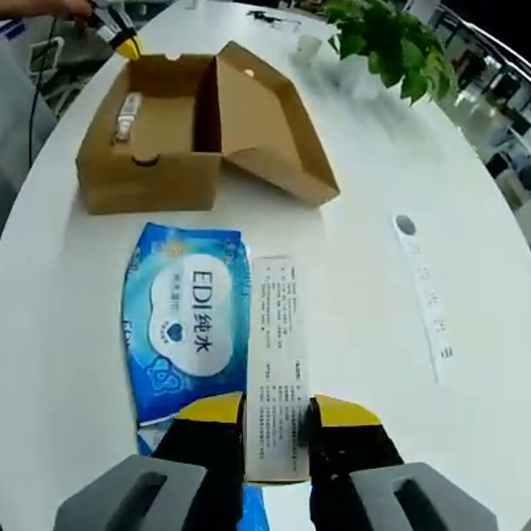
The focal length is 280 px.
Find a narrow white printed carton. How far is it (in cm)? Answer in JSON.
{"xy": [275, 362], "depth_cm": 11.6}
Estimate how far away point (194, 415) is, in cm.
8.2
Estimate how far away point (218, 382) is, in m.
0.213
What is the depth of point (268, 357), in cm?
11.8
